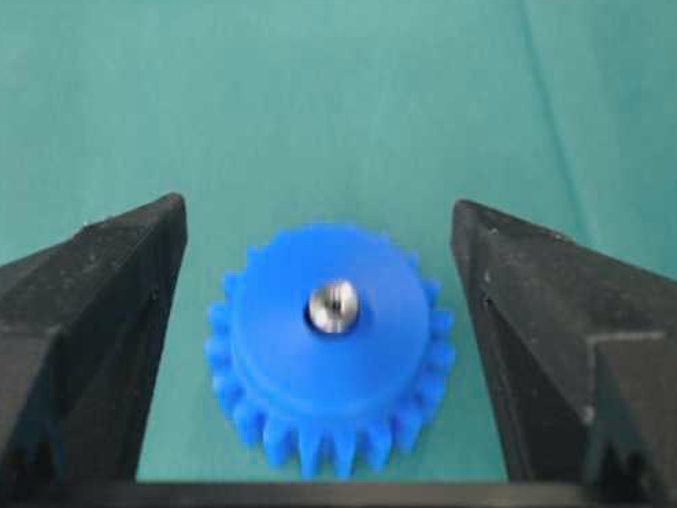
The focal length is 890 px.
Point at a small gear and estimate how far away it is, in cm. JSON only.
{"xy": [329, 351], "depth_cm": 21.0}
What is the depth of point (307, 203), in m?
0.280
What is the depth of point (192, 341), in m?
0.258
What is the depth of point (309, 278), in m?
0.219
